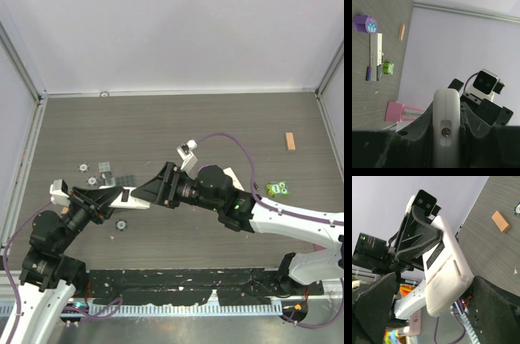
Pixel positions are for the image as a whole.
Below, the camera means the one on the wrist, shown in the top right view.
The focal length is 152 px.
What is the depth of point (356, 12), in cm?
37.3
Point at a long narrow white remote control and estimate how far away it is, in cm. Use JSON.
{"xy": [376, 49], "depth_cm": 46.3}
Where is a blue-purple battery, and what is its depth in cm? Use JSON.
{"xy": [369, 73], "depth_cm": 46.6}
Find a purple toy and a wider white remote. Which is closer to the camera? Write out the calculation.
Purple toy: pixel (365, 24), depth ≈ 36.7 cm
Wider white remote: pixel (446, 115), depth ≈ 8.9 cm
Comparison: 8.9 < 36.7
Answer: wider white remote
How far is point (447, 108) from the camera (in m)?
0.091
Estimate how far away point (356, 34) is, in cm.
38.2
